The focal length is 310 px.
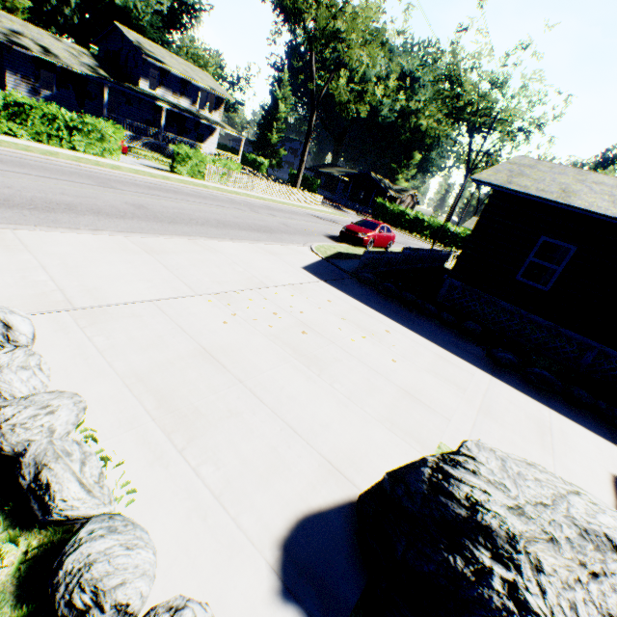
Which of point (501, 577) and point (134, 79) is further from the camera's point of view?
point (134, 79)

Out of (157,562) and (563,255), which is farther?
(563,255)

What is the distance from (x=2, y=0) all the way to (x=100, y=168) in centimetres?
3715

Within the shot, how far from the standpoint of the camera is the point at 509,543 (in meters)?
2.20

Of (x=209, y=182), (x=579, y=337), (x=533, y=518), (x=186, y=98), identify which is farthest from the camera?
(x=186, y=98)

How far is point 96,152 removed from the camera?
1670 centimetres

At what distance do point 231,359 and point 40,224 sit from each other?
5865 millimetres

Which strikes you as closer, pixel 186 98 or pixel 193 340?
pixel 193 340

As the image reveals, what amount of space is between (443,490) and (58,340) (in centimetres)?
466

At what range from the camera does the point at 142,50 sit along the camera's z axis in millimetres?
29781

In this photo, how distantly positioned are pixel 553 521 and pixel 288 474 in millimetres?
2283

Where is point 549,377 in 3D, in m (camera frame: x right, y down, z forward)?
(6.04, 1.72, 7.71)

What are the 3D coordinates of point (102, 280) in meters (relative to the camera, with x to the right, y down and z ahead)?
(-3.73, -0.52, 5.59)

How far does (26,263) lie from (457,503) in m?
6.93

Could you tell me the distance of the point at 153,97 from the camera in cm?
2925

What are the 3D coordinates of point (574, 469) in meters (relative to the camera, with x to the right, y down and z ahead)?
(4.40, 2.66, 5.11)

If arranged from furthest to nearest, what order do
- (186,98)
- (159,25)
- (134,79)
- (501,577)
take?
(159,25)
(186,98)
(134,79)
(501,577)

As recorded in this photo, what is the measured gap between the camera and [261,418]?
389 centimetres

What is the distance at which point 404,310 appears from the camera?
1001 centimetres

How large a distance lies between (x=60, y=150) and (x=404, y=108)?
247 feet

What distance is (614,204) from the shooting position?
9.34 meters

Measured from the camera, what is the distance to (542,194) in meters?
9.45

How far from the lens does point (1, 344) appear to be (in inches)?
135
